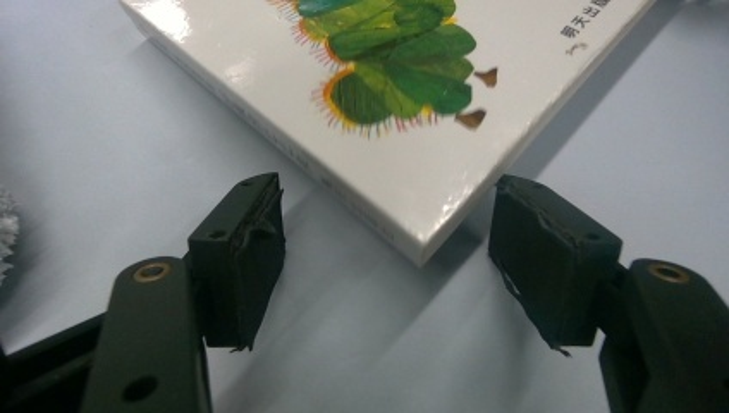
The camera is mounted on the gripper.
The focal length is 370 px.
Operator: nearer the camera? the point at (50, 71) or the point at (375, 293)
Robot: The point at (375, 293).
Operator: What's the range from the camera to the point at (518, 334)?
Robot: ~9.9 cm.
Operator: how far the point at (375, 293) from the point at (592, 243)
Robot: ~5.6 cm.
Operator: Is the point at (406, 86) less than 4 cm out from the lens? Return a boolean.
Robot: False
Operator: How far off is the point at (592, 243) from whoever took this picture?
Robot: ~6.2 cm.
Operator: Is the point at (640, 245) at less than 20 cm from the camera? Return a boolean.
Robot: True
